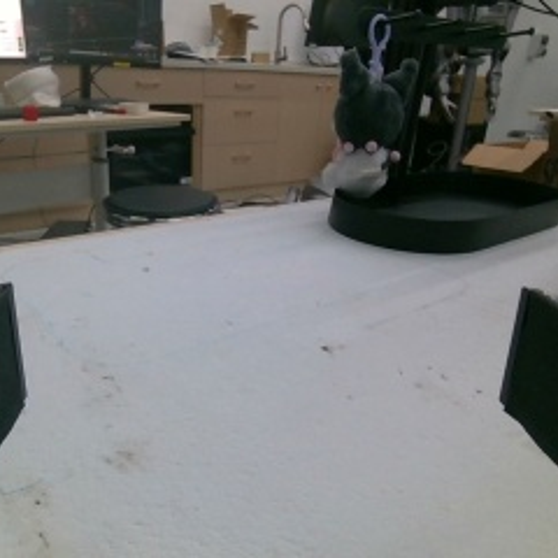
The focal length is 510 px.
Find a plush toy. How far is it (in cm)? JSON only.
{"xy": [370, 110], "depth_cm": 46.1}
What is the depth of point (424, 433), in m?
0.209
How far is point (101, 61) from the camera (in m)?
1.857
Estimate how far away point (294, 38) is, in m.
3.221
